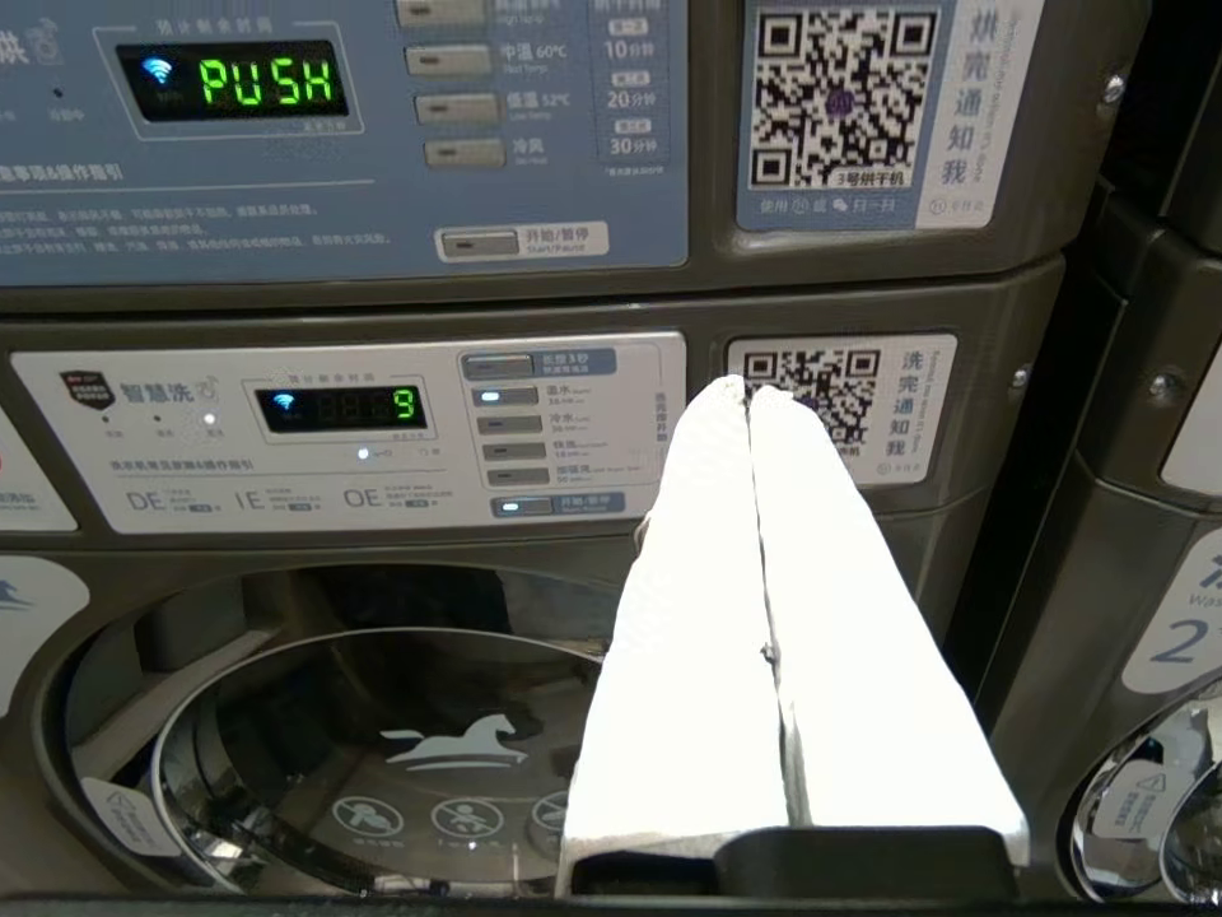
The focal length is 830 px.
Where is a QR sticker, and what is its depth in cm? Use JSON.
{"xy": [842, 59], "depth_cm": 28.5}
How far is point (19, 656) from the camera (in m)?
0.507
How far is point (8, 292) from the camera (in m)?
0.330
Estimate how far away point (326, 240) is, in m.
0.311
